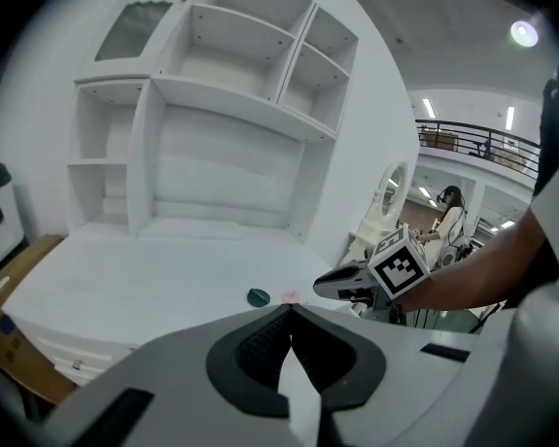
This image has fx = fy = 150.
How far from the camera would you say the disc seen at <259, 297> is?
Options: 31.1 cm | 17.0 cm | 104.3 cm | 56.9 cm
31.1 cm
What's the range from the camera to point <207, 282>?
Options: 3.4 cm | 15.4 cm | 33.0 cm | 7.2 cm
33.0 cm
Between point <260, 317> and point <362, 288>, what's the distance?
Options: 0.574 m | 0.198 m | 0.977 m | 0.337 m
0.198 m
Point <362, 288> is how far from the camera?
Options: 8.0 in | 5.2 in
8.0 in
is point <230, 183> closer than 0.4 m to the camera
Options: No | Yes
No
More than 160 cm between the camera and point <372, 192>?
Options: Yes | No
No
